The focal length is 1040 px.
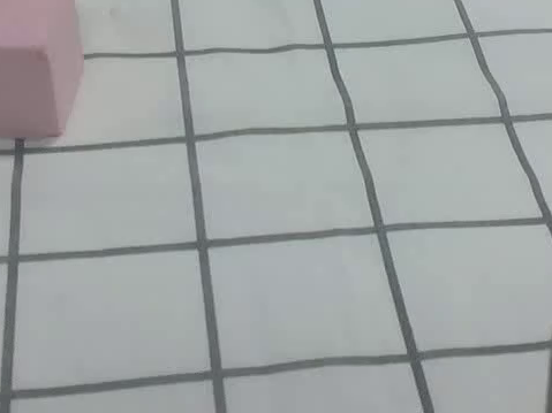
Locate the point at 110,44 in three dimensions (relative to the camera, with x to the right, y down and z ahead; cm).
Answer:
(-5.3, -5.2, 33.1)

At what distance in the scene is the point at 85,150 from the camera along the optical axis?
0.974 ft

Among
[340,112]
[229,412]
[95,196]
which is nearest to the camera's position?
[229,412]

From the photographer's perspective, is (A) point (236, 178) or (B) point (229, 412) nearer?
(B) point (229, 412)

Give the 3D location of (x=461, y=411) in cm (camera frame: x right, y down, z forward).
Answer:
(4.2, 4.7, 24.2)

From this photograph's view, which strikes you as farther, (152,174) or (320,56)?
(320,56)

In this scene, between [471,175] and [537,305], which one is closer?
[537,305]

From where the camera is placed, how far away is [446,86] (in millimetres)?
321

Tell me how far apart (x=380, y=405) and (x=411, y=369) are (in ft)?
0.04

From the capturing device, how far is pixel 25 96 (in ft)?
0.94

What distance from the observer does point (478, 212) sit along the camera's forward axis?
0.28 metres

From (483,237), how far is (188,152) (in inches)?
3.37

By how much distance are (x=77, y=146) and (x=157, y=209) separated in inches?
1.37

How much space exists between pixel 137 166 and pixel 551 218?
115 mm

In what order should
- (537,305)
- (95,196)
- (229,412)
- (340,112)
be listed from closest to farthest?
(229,412) → (537,305) → (95,196) → (340,112)

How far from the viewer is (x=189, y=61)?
32.6cm

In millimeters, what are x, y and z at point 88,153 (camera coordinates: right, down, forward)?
(-53, -15, 296)

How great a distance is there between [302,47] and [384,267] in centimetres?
9.3

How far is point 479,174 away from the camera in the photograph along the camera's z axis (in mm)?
294

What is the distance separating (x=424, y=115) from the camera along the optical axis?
12.25 inches

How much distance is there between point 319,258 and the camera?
0.27 m

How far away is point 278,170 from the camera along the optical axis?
0.29 m
